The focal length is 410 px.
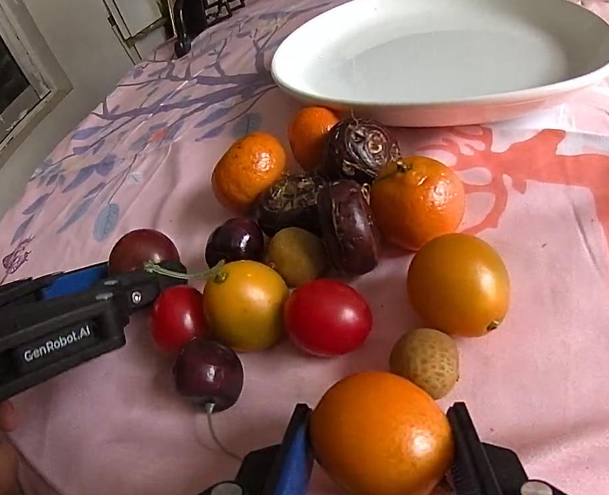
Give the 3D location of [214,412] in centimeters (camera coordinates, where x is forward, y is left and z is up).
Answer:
(15.4, 3.8, -6.4)

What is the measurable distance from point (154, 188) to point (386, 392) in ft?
0.834

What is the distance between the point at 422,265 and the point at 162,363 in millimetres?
128

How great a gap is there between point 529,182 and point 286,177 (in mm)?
121

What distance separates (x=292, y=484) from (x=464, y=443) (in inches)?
1.67

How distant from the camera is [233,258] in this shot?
0.618 ft

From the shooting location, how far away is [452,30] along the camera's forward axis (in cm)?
30.6

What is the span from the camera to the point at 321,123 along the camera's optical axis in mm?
215

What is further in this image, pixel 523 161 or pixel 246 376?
pixel 523 161

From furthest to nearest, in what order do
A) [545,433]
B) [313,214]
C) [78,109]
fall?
[78,109]
[313,214]
[545,433]

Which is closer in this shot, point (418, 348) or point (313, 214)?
point (418, 348)

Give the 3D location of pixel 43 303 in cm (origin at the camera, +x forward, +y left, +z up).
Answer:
(12.1, 9.1, -1.5)

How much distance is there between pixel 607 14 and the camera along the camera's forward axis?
0.277 meters

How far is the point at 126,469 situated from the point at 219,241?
113mm

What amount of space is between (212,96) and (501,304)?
339mm

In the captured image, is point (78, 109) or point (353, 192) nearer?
point (353, 192)

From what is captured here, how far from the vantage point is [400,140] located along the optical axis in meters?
0.228

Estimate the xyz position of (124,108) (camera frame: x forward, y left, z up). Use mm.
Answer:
(502, 249, 193)

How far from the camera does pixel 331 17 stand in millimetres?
340

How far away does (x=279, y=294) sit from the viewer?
165 mm

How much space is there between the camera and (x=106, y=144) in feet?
1.398

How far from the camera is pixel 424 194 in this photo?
6.14 inches

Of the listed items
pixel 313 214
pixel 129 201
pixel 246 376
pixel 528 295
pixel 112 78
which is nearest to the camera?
pixel 528 295
